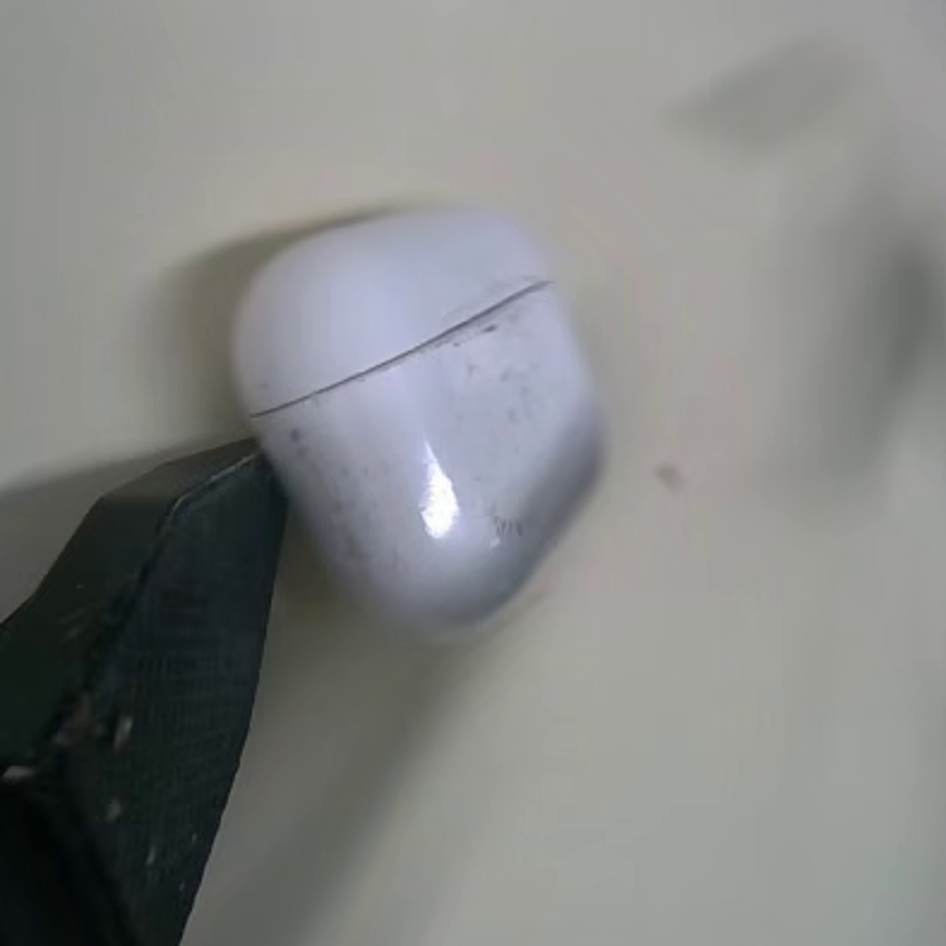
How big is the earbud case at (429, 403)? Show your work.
True size ≈ 4.1 cm
Edge pixels: (342, 229), (521, 587)
Size in pixels = √((521 - 342)² + (587 - 229)²) = 400 px
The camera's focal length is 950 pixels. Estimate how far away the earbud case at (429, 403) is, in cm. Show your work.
Distance from the camera = focal length · true size / size in pixels = 950 · 4.1 / 400 = 9.7 cm
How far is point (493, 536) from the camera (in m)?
0.093
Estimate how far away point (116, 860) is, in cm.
6.1
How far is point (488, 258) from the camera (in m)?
0.105
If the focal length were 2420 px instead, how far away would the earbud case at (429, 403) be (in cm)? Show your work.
Distance from the camera = focal length · true size / size in pixels = 2420 · 4.1 / 400 = 24.8 cm
